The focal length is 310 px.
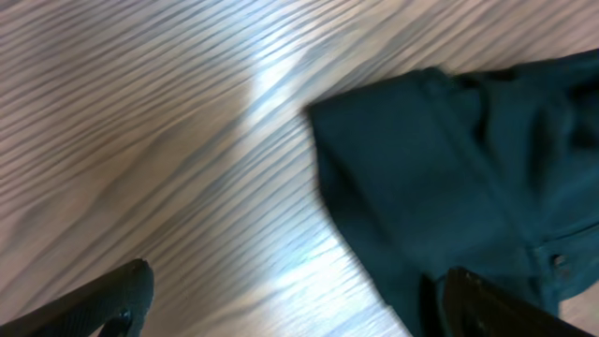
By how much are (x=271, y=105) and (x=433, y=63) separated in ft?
0.360

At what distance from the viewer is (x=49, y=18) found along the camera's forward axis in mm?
145

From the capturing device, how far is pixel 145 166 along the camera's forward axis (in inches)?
6.84

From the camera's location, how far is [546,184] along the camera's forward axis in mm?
148

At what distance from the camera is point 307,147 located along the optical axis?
0.193 m

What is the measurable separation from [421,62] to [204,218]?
17.1 cm

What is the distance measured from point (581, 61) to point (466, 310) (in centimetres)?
16.6

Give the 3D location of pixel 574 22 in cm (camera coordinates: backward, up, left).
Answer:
(-21.4, 10.4, -19.4)

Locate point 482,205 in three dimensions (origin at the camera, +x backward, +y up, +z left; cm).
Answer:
(-15.9, -1.9, -9.6)

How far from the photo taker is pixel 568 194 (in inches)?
5.95

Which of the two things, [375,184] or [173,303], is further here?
[173,303]

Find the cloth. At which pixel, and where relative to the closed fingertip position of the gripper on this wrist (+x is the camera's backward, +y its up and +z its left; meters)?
(402, 178), offset (-0.071, 0.029, -0.057)

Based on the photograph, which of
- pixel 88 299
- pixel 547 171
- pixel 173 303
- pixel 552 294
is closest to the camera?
pixel 88 299

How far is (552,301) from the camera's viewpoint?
17.0cm

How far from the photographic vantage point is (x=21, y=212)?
0.542ft

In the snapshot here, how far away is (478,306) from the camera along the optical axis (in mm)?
77

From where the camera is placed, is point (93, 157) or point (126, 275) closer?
point (126, 275)

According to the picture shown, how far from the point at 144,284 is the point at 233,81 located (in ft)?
0.384
